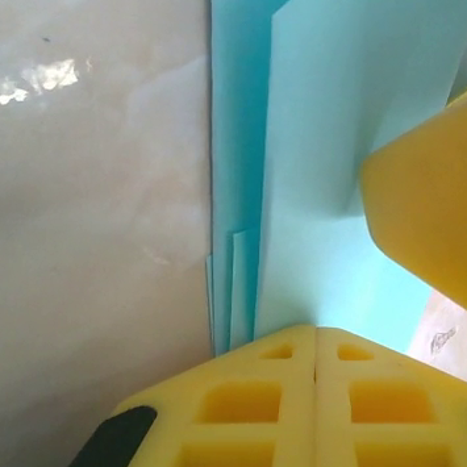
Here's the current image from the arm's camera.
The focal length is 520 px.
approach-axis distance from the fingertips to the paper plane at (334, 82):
19mm.
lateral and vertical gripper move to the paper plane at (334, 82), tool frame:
Right: 3mm, up: 45mm.
